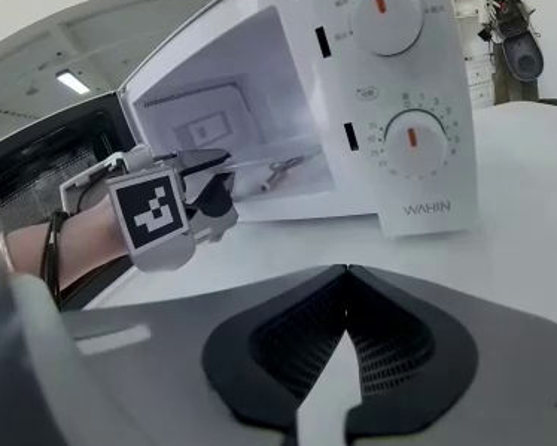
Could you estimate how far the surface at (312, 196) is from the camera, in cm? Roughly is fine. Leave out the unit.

23

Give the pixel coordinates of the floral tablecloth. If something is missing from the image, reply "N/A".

N/A

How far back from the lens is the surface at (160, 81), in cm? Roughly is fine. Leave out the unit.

24

